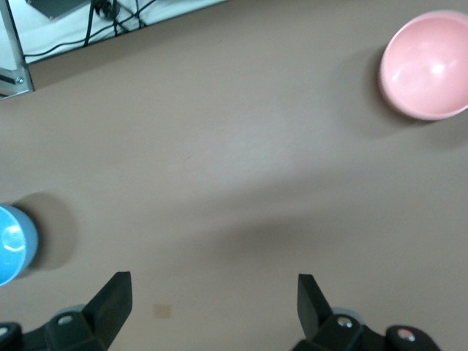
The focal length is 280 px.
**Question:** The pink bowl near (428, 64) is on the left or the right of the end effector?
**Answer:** right

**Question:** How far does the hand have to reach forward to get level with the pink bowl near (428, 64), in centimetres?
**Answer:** 25.8

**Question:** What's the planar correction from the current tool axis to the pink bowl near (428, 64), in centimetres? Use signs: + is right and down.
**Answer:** (28.9, -19.1)

